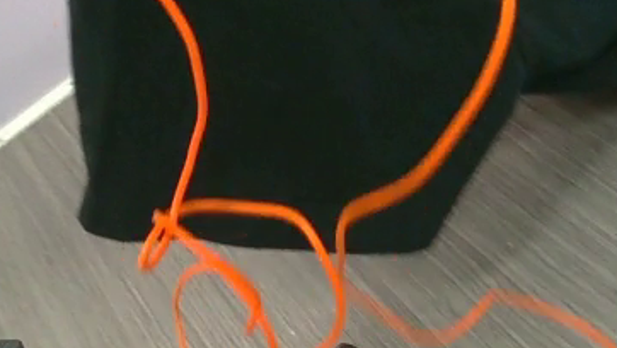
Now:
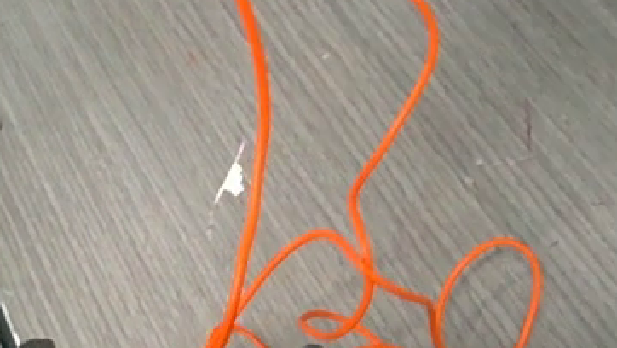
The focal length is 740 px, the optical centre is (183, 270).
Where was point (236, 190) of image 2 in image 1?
out of view
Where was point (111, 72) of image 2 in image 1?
out of view
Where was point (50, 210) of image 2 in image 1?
out of view
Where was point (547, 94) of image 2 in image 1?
out of view
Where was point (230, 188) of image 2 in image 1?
out of view
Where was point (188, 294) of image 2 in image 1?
out of view
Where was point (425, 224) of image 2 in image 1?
out of view
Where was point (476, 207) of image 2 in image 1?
out of view
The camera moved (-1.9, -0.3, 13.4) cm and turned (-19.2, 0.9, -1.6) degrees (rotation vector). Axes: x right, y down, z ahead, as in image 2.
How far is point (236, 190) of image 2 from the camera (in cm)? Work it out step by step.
Match in image 1: out of view, so can't triangulate
Estimated depth ≈ 25.5 cm
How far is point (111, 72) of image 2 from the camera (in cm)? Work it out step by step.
Match in image 1: out of view, so can't triangulate
Estimated depth ≈ 28.8 cm
